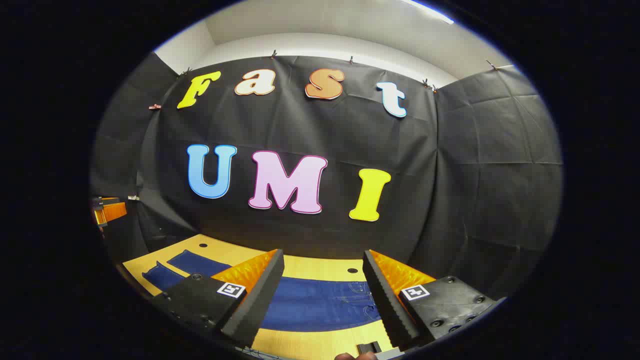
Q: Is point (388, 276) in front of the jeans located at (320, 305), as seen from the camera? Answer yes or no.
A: yes
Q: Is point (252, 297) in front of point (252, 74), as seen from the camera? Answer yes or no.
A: yes
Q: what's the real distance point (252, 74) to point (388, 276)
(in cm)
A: 106.1
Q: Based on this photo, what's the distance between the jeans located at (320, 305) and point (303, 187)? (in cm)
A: 55.1
